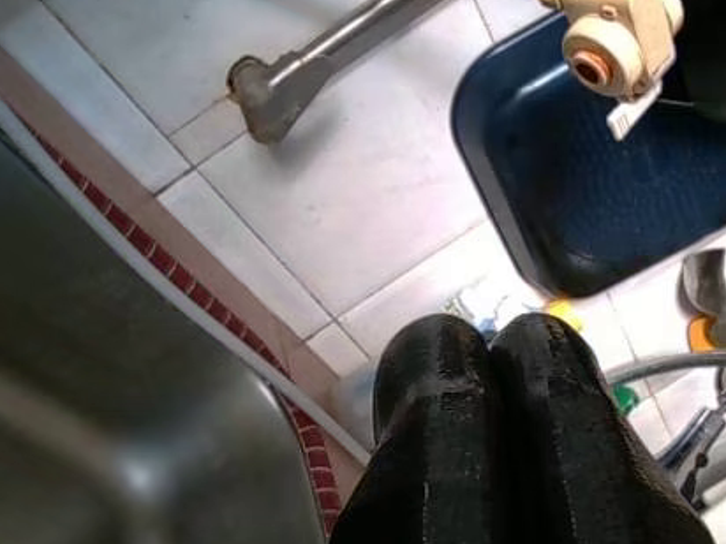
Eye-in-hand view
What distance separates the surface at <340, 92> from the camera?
Its depth is about 20.4 inches.

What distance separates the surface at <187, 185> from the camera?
Its depth is about 20.8 inches.

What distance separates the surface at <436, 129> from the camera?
Its depth is about 21.9 inches.

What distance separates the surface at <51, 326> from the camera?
Its depth is about 18.1 inches.

